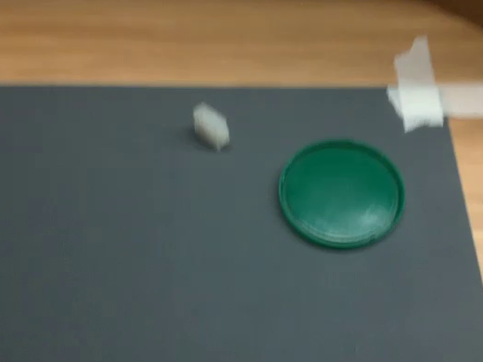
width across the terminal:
32 millimetres
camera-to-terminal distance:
397 millimetres
